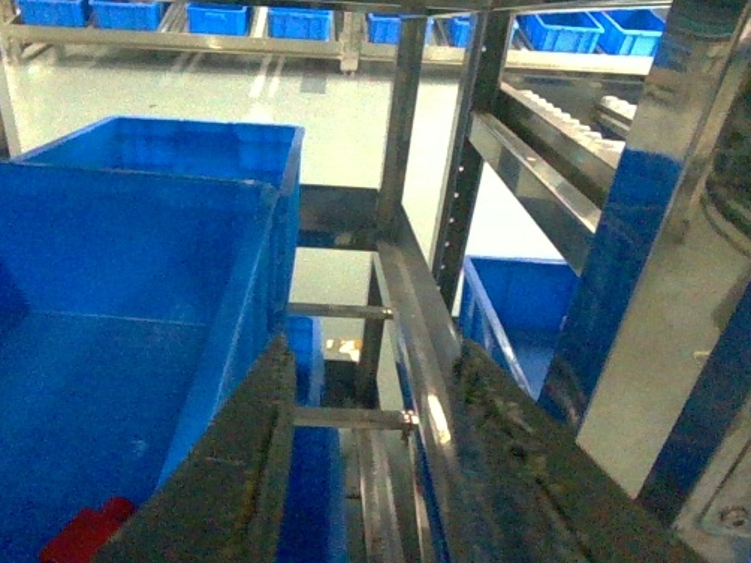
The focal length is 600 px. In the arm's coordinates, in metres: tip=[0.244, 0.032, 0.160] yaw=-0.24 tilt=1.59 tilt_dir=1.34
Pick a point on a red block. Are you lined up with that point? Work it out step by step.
Red block: at (86, 535)
Where the gripper would land if lowered straight down: below the picture
Offset right in the picture: about -0.144 m
Offset up in the picture: about 0.144 m
Picture right, in the arm's axes = (cos(yaw), sin(yaw)) = (cos(-0.24), sin(-0.24)) = (0.971, -0.238)
Picture up, in the arm's axes = (-sin(yaw), cos(yaw)) = (0.238, 0.971)
Move = offset right * picture right + offset up * picture up = -0.144 * (0.971, -0.238) + 0.144 * (0.238, 0.971) = (-0.106, 0.174) m
Target = tip + move = (0.244, 0.032) + (-0.106, 0.174) = (0.138, 0.206) m
Length of the move = sqrt((-0.106)^2 + 0.174^2) = 0.204 m
Lined up (within 0.02 m)? 0.204 >= 0.02, so no
